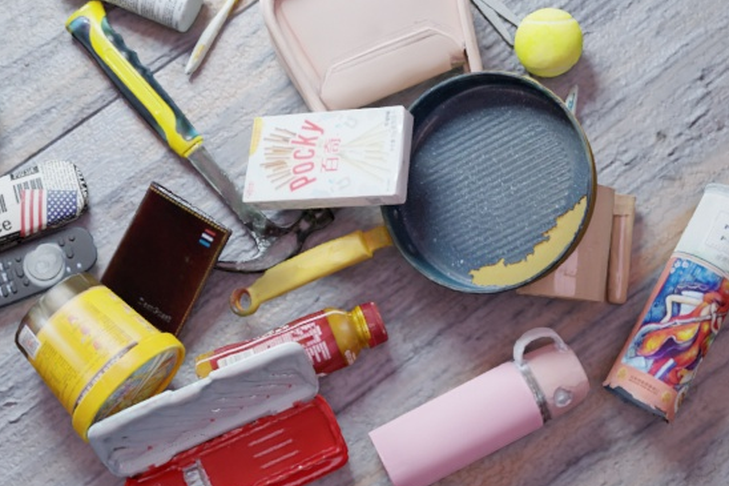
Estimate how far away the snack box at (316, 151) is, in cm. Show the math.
Edges: (247, 162), (411, 153)
Real span ~ 14.9 cm
Span in pixels = sqrt((411 - 247)**2 + (162 - 153)**2) = 164 px
Focal length ~ 1220 px
Depth = focal length * real span / span in pixels = 1220 * 14.9 / 164 = 110.8 cm
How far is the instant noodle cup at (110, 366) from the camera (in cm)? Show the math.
Edges: (57, 283), (139, 403)
Real span ~ 13.1 cm
Span in pixels = sqrt((139 - 57)**2 + (403 - 283)**2) = 145 px
Depth = focal length * real span / span in pixels = 1220 * 13.1 / 145 = 110.2 cm
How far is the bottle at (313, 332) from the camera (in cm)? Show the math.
Edges: (198, 376), (379, 310)
Real span ~ 17.6 cm
Span in pixels = sqrt((379 - 198)**2 + (376 - 310)**2) = 193 px
Depth = focal length * real span / span in pixels = 1220 * 17.6 / 193 = 111.3 cm
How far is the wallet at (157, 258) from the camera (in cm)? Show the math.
Edges: (193, 205), (136, 312)
Real span ~ 11.3 cm
Span in pixels = sqrt((193 - 136)**2 + (312 - 205)**2) = 121 px
Depth = focal length * real span / span in pixels = 1220 * 11.3 / 121 = 113.9 cm
